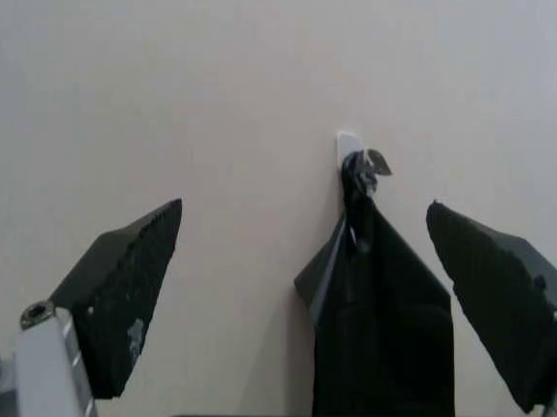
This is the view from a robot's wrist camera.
(1) Work out how far the surface at <483, 196> is from the camera's viewpoint.
A) 155.4 cm
B) 34.9 cm
C) 73.6 cm
Solution: C) 73.6 cm
(2) Is the surface at <200, 36> more than 30 cm from where the picture was taken?
A) No
B) Yes
Solution: B) Yes
(3) Can you tell how far the surface at <12, 320> is from the camera?
A) 28.2 cm
B) 54.4 cm
C) 104.8 cm
D) 14.6 cm
Solution: A) 28.2 cm
(4) What distance separates the surface at <215, 25> from the camera?
A) 5.8 cm
B) 21.6 cm
C) 41.7 cm
D) 11.2 cm
Solution: C) 41.7 cm
